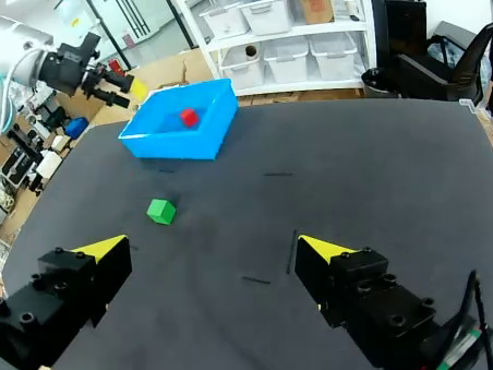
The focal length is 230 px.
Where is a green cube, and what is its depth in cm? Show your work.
Location: (161, 210)
Opposite edges: (149, 205), (174, 217)
Apparent size = sqrt((174 - 149)^2 + (217 - 205)^2) = 28 px
True size: about 4.4 cm
Distance from the camera = focal length * true size / apparent size = 230 * 4.4 / 28 = 36.1 cm
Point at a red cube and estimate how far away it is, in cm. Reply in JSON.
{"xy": [188, 117], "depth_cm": 49.5}
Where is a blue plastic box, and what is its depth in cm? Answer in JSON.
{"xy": [217, 103], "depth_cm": 41.4}
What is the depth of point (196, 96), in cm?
51.9
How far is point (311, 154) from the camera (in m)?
0.343
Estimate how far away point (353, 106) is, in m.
0.372
